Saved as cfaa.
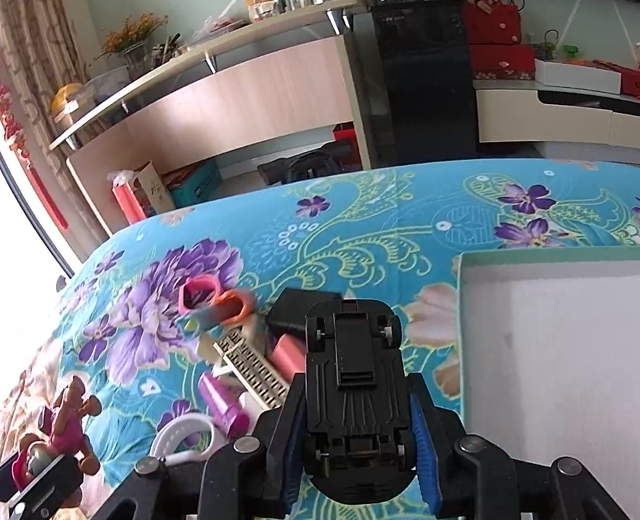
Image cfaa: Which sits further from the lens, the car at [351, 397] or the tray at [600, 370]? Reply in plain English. The tray is deeper.
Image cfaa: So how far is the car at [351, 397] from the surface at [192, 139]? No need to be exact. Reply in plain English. About 168 cm, straight-line.
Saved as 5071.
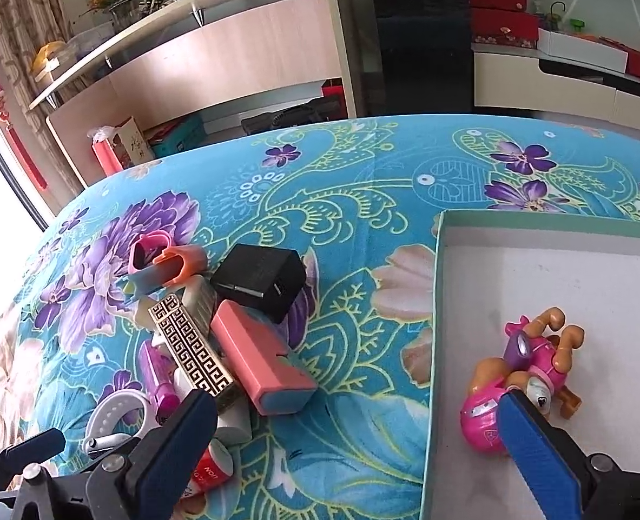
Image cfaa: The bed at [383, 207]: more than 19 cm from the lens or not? yes
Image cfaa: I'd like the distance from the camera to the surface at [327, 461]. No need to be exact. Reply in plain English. Maybe 8 cm.
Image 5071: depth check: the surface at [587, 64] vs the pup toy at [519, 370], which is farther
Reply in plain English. The surface at [587, 64] is farther.
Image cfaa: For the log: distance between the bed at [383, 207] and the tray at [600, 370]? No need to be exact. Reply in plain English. Around 26 cm.
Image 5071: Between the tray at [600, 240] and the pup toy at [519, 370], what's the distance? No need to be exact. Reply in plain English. It's about 13 cm.
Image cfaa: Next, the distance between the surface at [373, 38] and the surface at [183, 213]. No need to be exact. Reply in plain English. ~116 cm
